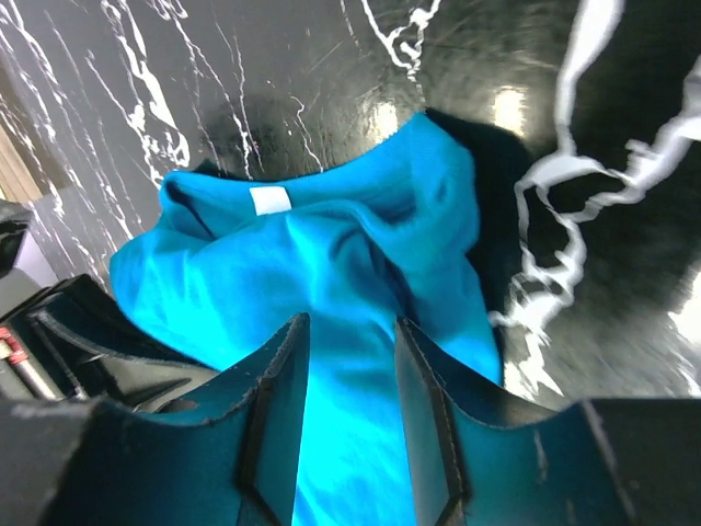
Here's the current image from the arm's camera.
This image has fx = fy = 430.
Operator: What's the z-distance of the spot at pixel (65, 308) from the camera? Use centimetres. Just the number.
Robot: 23.0
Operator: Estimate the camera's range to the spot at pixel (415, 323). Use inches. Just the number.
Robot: 5.7
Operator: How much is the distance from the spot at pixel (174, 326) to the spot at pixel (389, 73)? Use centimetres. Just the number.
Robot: 15.8
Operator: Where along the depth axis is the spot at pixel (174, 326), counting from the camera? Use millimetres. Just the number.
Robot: 212
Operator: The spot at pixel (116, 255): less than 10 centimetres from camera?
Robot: no
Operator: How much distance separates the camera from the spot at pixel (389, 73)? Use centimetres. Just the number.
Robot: 12.3
